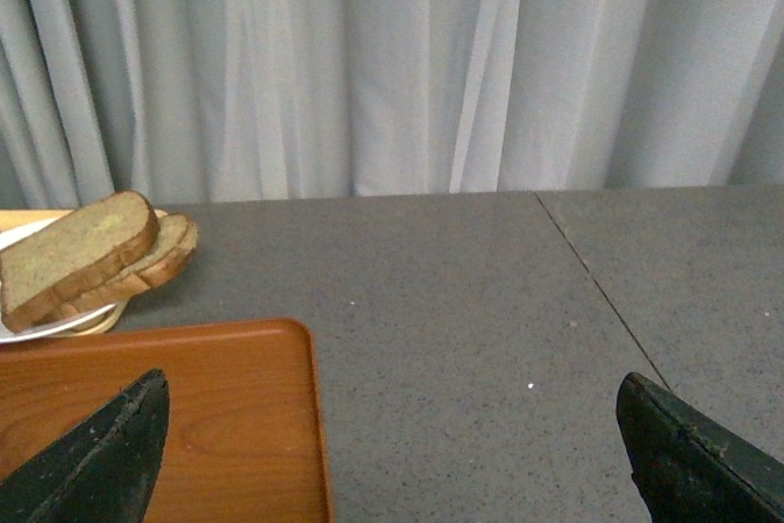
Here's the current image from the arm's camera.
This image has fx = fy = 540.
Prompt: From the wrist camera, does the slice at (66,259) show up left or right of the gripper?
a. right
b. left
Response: b

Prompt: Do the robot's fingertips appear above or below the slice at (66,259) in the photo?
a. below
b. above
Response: a

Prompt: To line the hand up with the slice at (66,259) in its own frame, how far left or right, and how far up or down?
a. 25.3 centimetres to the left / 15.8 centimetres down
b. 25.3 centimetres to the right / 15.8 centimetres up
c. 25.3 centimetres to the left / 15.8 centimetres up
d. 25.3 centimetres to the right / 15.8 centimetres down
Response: a

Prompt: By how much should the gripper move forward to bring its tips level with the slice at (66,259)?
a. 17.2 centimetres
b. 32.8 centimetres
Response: b

